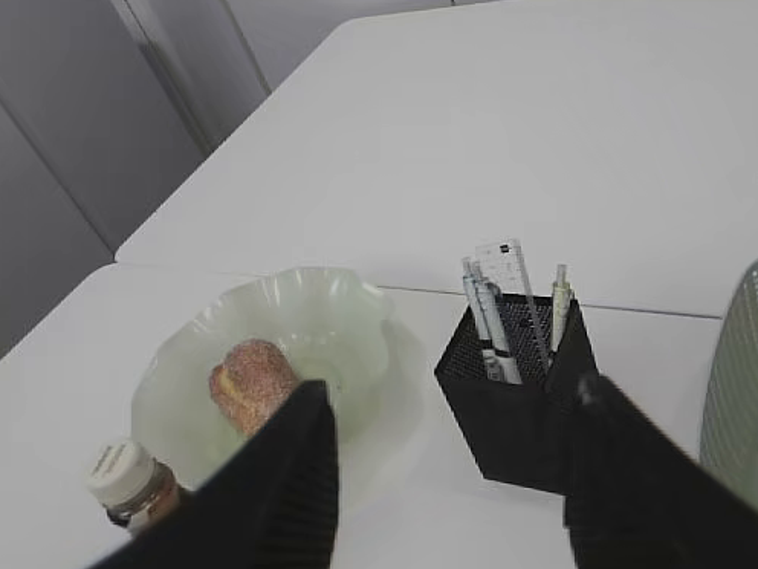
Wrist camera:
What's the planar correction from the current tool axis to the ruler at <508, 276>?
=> 0.045 m to the right and 0.144 m down.
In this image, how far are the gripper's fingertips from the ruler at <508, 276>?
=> 0.357 m.
